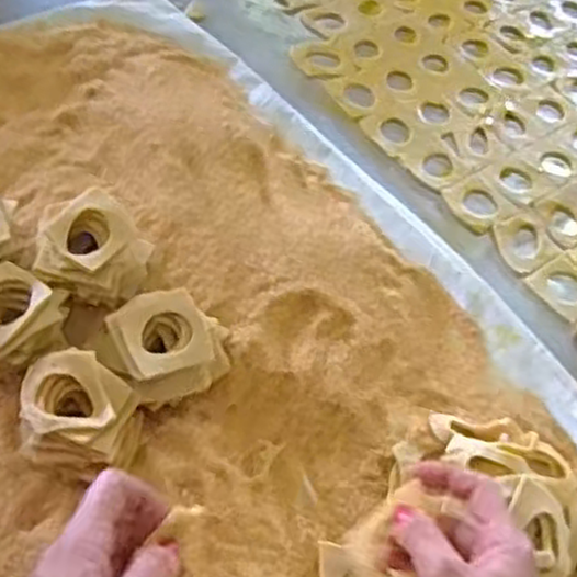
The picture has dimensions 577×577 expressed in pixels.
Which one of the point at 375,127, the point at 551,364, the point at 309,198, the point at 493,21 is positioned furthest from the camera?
the point at 493,21

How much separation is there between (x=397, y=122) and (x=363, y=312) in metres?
0.27

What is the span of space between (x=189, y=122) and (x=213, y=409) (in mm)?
296

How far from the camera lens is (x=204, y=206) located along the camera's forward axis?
0.72 metres

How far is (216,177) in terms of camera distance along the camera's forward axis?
0.74 m

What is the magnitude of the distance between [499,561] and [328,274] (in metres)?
0.29

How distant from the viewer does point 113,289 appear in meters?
0.62

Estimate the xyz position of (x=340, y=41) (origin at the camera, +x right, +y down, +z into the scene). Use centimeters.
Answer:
(5.8, -27.8, 93.3)

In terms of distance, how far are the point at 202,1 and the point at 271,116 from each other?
0.20m

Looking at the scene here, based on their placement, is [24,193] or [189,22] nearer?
[24,193]

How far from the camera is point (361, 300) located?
68.5 cm

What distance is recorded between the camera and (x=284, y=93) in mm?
866

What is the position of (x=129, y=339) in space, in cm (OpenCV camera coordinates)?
(-11.0, 3.4, 58.6)

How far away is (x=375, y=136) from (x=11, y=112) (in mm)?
360

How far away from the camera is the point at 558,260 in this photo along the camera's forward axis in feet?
2.54

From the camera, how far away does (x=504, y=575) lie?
450mm

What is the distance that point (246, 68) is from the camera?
86.5 centimetres

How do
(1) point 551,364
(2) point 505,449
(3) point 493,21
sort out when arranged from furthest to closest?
(3) point 493,21 > (1) point 551,364 > (2) point 505,449

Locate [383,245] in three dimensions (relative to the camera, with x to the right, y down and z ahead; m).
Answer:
(0.082, -0.039, 0.740)

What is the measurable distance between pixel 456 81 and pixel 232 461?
1.695 ft

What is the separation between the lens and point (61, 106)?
2.632 ft

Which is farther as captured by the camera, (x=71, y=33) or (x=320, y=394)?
(x=71, y=33)

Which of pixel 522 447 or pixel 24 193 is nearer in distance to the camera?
pixel 522 447
